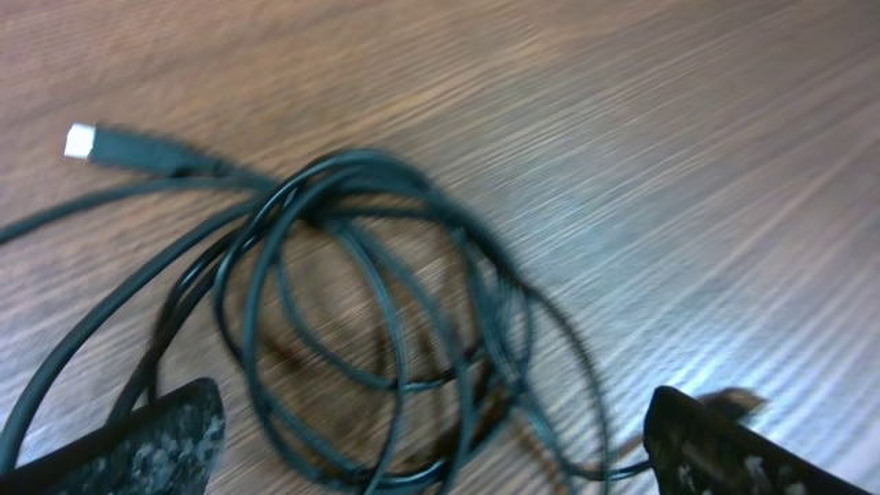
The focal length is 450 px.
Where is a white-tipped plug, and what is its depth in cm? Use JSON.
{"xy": [83, 138], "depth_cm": 13.7}
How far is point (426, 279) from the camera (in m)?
0.164
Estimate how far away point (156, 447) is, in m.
0.073
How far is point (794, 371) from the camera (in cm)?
20.5
